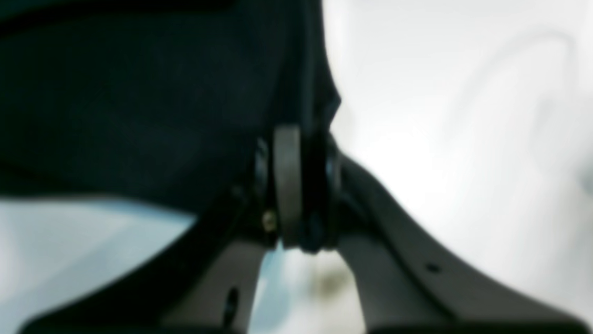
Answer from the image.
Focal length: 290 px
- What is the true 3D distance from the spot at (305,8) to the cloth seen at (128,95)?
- About 3.1 inches.
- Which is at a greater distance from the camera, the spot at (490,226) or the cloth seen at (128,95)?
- The spot at (490,226) lies farther out.
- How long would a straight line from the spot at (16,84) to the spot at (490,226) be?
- My estimate is 8.3 inches.
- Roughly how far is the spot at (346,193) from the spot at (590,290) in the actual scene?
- Estimated: 7.2 inches.
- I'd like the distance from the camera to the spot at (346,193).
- Close to 3.2 inches.
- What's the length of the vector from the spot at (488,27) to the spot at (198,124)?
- approx 5.7 inches
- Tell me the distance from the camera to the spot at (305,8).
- Roughly 4.7 inches.
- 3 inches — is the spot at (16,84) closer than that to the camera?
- No
